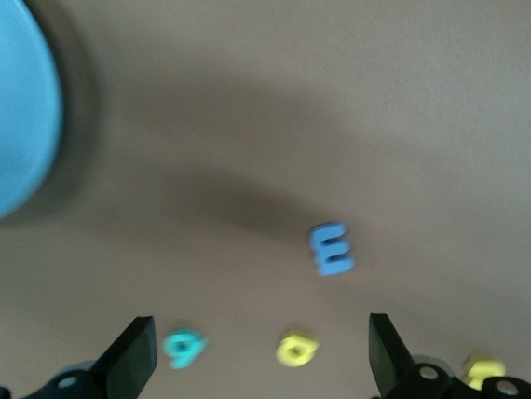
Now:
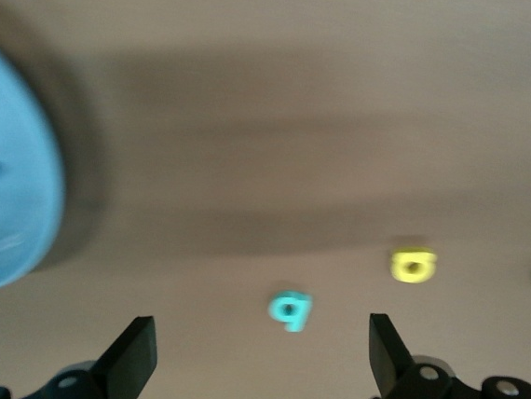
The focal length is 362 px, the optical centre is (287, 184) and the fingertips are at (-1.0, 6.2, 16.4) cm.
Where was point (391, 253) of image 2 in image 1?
[283, 336]
